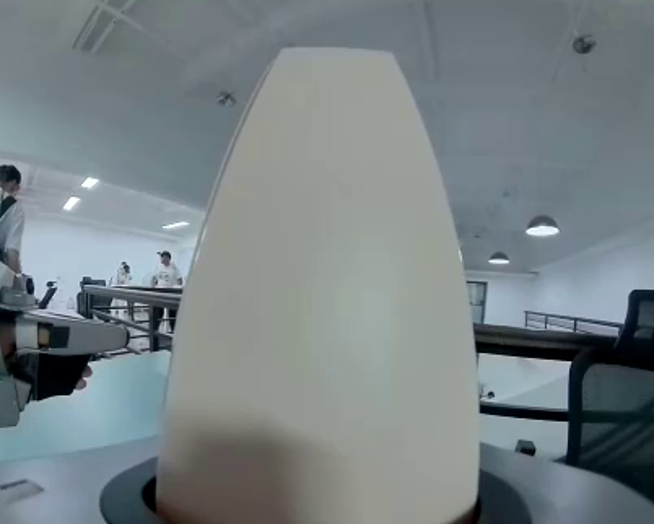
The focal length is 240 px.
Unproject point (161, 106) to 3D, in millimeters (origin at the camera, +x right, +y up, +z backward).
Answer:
(-1625, 1655, -2026)

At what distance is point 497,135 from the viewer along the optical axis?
2590 millimetres

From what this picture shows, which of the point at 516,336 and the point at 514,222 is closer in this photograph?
the point at 516,336

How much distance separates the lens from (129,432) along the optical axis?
13.21 inches

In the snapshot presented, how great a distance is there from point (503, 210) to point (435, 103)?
95.36 inches

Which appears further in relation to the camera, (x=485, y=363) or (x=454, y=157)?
(x=485, y=363)

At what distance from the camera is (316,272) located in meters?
0.062

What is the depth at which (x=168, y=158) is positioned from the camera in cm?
232.4

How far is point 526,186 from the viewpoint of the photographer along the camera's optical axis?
122.36 inches

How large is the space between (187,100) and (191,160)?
0.665 m

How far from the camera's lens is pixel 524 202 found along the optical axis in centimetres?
343.8

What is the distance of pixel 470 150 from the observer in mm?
2979

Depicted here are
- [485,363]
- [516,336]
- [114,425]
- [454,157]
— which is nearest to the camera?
[114,425]

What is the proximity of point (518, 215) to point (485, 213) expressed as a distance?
58.3cm

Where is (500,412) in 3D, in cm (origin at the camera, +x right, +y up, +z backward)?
(48.3, -38.7, -50.6)

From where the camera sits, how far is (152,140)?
2114 mm

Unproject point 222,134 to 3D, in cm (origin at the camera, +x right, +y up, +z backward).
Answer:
(-120.3, 154.6, -264.4)

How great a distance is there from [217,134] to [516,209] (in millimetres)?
4628

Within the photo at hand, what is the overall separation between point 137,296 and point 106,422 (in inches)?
43.40

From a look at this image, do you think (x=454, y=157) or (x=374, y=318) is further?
(x=454, y=157)

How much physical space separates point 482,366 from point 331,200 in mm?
6556

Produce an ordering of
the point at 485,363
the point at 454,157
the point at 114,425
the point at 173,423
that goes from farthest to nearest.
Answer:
the point at 485,363, the point at 454,157, the point at 114,425, the point at 173,423

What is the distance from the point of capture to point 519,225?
401.7cm
